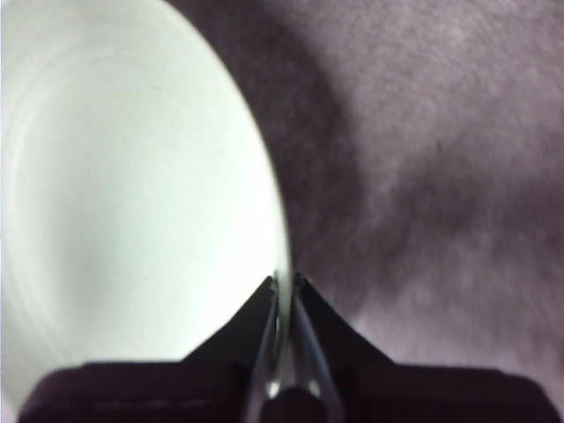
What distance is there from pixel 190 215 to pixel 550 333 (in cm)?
12.5

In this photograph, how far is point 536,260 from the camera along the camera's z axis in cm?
11.4

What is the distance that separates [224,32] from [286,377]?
0.13 m

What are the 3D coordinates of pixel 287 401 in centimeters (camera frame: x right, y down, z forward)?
(0.0, 3.8, 8.0)

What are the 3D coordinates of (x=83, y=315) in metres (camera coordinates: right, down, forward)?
(-0.094, 0.048, 0.182)

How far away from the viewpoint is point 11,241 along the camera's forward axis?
0.632 feet

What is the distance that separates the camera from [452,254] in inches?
4.86

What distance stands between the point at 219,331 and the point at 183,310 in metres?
0.07

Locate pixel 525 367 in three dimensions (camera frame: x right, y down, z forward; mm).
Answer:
(70, 47, 119)

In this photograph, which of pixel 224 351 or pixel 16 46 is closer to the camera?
pixel 224 351

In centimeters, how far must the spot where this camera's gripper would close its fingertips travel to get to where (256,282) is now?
1.4

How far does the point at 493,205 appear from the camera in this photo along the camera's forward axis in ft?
0.39

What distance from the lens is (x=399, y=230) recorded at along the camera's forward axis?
0.13 m

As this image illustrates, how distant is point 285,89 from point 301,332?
0.08 metres

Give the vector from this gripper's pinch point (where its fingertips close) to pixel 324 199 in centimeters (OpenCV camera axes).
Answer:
(1.3, -3.0, 0.5)

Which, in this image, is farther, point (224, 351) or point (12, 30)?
point (12, 30)

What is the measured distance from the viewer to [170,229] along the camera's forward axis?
0.521ft

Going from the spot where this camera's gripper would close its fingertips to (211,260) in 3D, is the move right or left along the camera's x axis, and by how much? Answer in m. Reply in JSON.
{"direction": "left", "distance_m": 0.030}

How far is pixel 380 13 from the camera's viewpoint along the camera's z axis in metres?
0.12

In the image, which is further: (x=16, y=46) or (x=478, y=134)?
(x=16, y=46)

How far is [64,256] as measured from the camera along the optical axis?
0.18m

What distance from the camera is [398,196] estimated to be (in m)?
0.13

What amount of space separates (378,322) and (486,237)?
0.04 meters

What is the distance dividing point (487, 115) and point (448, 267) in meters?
0.05

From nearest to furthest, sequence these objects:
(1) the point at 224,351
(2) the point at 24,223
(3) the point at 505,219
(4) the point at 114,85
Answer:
(1) the point at 224,351, (3) the point at 505,219, (4) the point at 114,85, (2) the point at 24,223

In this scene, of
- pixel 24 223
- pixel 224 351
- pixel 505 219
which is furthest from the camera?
pixel 24 223

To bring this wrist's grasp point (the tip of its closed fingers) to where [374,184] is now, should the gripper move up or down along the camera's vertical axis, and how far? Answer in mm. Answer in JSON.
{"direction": "up", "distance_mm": 34}
